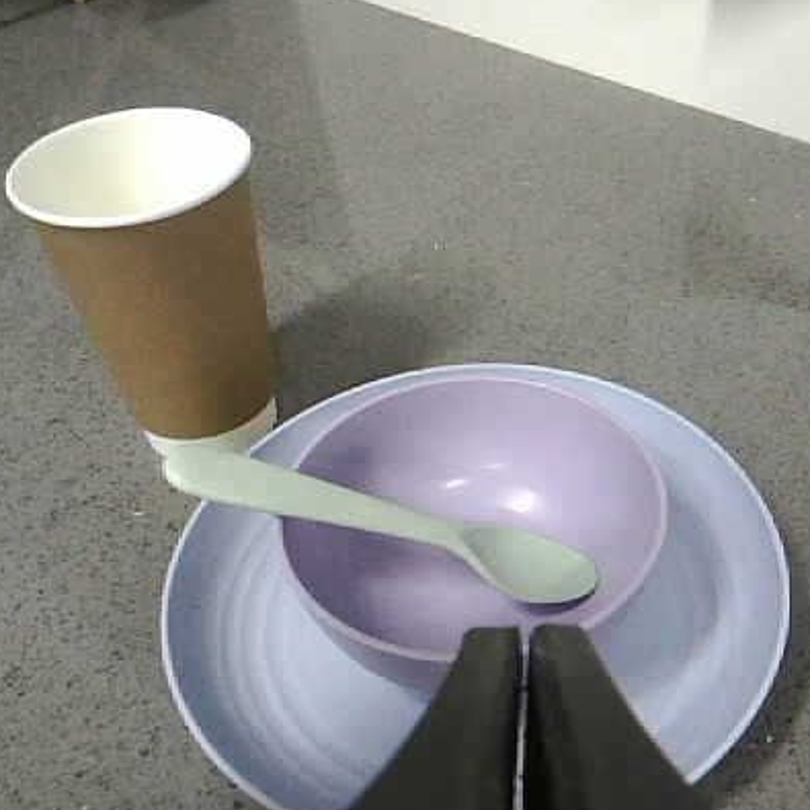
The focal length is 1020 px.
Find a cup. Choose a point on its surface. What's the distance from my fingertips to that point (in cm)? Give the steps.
Where the fingertips would meet: pixel (531, 710), depth ~ 12.0 cm
Cup: pixel (134, 197), depth ~ 43.1 cm
Ahead = object depth - fingertip depth = 43.1 - 12.0 = 31.1 cm
Right of the fingertips ~ -16.6 cm
Down from the fingertips ~ -13.9 cm
Total distance = sqrt(ahead**2 + right**2 + down**2) = sqrt(31.1**2 + (-16.6)**2 + (-13.9)**2) = 37.9 cm
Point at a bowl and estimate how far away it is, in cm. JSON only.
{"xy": [472, 448], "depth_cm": 41.7}
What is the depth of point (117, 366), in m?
0.427
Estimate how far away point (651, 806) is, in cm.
8.0
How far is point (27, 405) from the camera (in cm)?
49.8
